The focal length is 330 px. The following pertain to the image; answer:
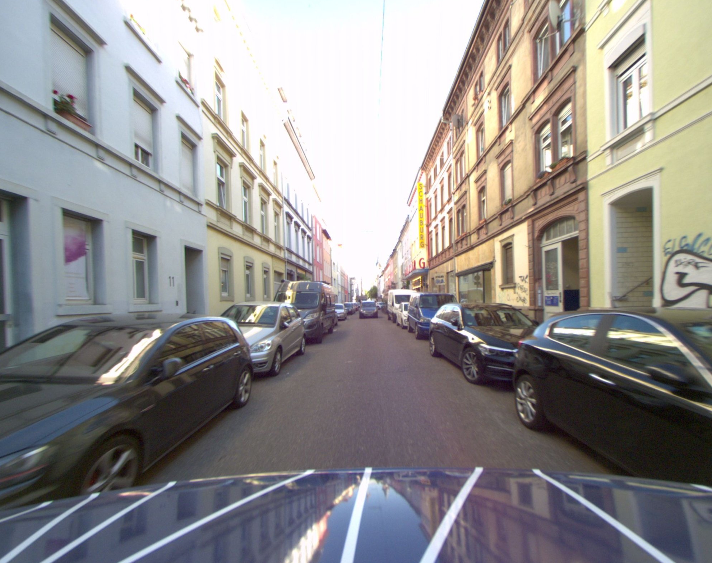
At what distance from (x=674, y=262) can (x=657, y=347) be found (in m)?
5.63

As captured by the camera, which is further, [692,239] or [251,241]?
[251,241]

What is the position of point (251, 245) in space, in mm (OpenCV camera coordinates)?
(-5152, -1741, 16599)

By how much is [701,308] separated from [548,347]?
4.53m

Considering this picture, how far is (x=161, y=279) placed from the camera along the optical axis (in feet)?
31.4

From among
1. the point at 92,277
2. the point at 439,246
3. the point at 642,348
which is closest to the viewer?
the point at 642,348

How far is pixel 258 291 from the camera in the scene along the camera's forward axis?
57.8 ft

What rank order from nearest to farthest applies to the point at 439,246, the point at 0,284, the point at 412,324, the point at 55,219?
the point at 0,284 → the point at 55,219 → the point at 412,324 → the point at 439,246

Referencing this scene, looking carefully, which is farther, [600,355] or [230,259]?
[230,259]

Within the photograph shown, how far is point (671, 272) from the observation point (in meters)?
6.19

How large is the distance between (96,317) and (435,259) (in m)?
25.3

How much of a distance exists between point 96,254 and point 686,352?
963 cm

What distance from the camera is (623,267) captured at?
7779 millimetres

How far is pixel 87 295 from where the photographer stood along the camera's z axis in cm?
741

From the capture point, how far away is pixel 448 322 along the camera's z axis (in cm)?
772

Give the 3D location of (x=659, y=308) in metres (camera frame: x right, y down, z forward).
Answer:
(6.26, 0.56, 6.46)

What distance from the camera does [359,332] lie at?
16.9 metres

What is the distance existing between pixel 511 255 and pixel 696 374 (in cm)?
1288

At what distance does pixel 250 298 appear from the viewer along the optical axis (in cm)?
1691

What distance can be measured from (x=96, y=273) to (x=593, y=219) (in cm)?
1207

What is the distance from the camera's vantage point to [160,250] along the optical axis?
9639 millimetres

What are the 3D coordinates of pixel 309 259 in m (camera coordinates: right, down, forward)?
(-4.59, -2.07, 32.92)

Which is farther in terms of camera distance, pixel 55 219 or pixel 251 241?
pixel 251 241
